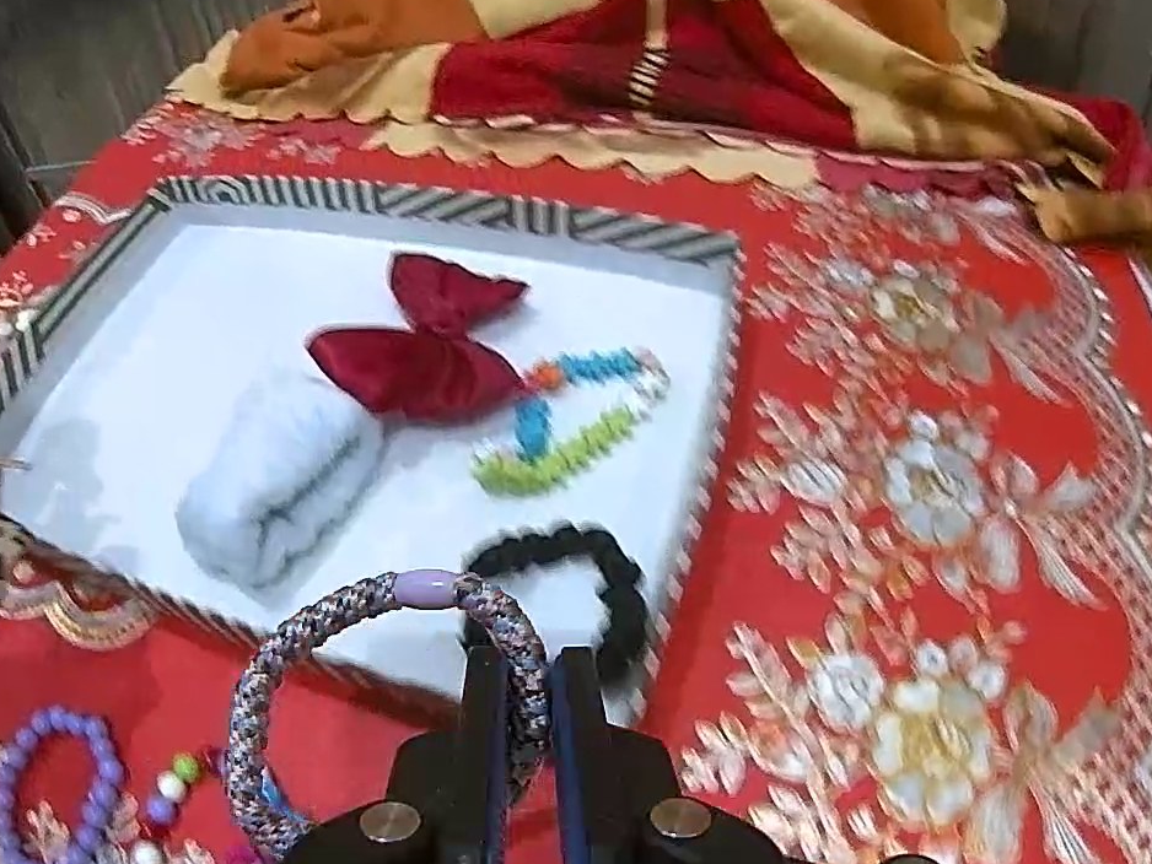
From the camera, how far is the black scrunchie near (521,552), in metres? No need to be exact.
0.26
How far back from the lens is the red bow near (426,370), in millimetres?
295
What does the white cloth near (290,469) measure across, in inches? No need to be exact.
2
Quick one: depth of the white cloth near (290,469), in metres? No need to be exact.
0.26
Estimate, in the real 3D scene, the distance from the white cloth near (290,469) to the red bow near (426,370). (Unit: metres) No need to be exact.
0.07
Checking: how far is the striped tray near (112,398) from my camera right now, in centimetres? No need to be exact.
34
